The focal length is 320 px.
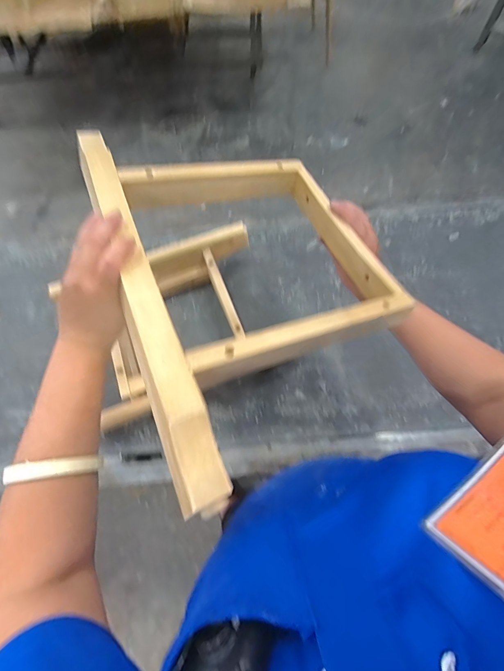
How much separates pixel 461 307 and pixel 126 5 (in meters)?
2.06

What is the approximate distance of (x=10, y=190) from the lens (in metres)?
2.06

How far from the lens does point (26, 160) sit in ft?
6.97

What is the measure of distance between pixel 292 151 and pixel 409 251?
1.50 meters

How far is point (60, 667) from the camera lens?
19.8 cm

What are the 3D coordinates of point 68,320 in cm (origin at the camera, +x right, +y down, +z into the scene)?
(-19.2, -1.6, 33.5)

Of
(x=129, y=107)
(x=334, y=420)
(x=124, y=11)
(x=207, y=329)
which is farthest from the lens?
(x=129, y=107)

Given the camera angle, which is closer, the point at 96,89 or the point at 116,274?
the point at 116,274

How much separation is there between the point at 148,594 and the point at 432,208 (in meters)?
1.68

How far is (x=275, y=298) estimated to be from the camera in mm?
845

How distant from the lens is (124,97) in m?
2.02

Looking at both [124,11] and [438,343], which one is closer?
[438,343]

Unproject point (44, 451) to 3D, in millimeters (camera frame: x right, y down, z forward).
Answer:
(-190, 107, 292)

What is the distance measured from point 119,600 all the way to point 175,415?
143.6 cm

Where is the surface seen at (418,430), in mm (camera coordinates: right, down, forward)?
(372, 211, 711)

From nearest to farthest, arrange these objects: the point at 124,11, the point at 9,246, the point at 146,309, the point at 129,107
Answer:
the point at 146,309 < the point at 9,246 < the point at 124,11 < the point at 129,107

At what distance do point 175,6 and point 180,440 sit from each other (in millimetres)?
2136

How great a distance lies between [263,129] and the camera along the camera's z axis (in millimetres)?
2114

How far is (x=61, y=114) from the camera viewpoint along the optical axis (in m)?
2.06

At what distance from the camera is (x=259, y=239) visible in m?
0.92

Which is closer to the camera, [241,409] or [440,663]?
[440,663]

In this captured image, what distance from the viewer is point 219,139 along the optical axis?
2102mm

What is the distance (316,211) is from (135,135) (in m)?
2.30
